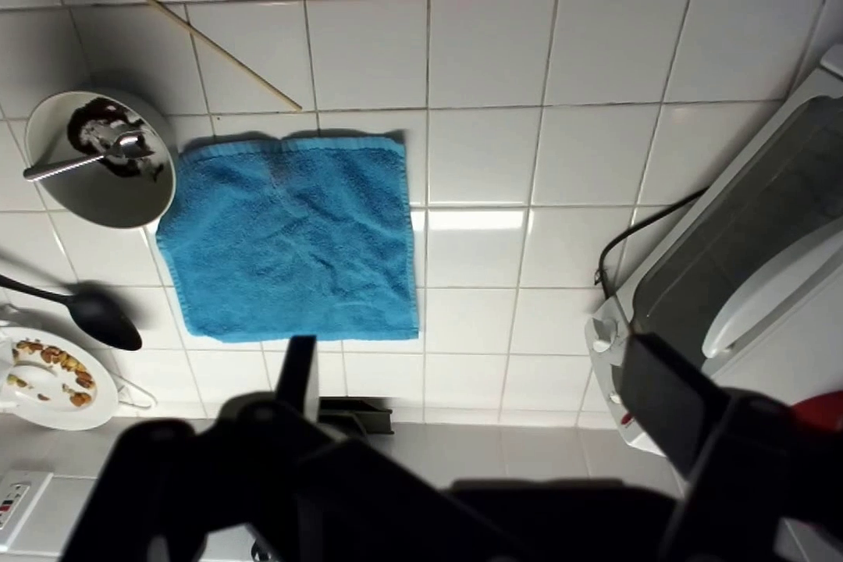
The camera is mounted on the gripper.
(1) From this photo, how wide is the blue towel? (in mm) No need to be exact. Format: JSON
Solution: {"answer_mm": 301}
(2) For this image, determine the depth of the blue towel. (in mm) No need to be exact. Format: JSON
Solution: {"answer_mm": 668}
